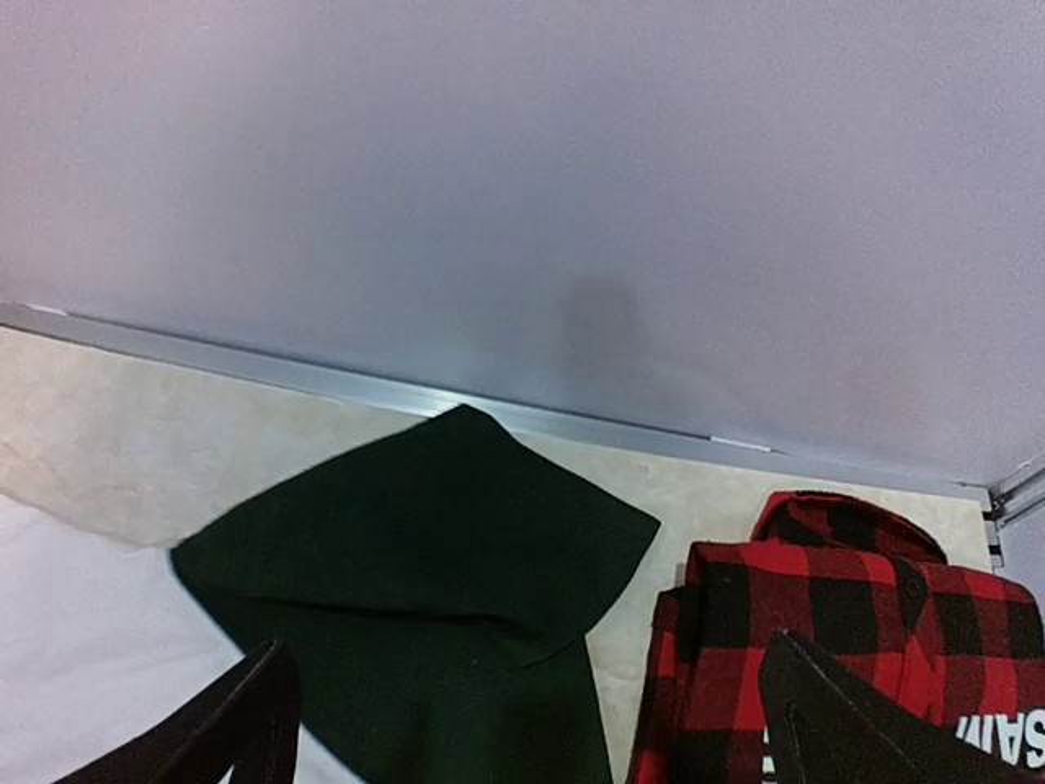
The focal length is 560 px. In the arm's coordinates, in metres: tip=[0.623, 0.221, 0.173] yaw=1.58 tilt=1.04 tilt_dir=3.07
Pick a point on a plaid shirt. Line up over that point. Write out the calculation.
Plaid shirt: at (944, 637)
Spot straight below the gripper: (487, 706)
Error right in the picture ≈ 0.236 m
Error up in the picture ≈ 0.001 m
Picture right, in the arm's axes = (cos(yaw), sin(yaw)) = (cos(1.58), sin(1.58)) = (-0.009, 1.000)
Picture up, in the arm's axes = (-sin(yaw), cos(yaw)) = (-1.000, -0.009)
Move = error right × picture right + error up × picture up = 0.236 × (-0.009, 1.000) + 0.001 × (-1.000, -0.009) = (-0.003, 0.236) m
Goal = tip + move = (0.623, 0.221) + (-0.003, 0.236) = (0.620, 0.457) m
Distance to move = √((-0.003)² + 0.236²) = 0.236 m
Lined up before the move (within 0.02 m)? 0.236 ≥ 0.02, so no
